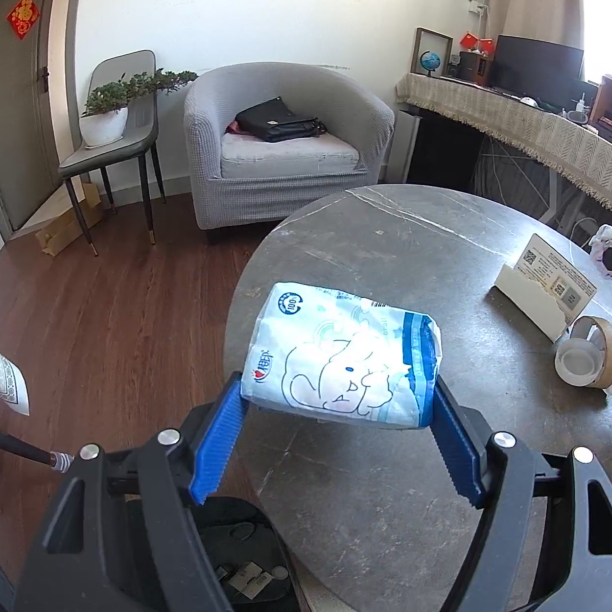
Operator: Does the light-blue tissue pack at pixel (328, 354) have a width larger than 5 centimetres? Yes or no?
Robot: yes
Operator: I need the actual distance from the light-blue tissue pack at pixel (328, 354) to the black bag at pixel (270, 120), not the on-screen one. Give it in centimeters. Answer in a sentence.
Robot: The distance separating the light-blue tissue pack at pixel (328, 354) and the black bag at pixel (270, 120) is roughly 117.4 centimetres.
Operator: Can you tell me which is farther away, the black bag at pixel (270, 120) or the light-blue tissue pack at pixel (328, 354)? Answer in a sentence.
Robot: Of the black bag at pixel (270, 120) and the light-blue tissue pack at pixel (328, 354), the one with the larger depth is the black bag.
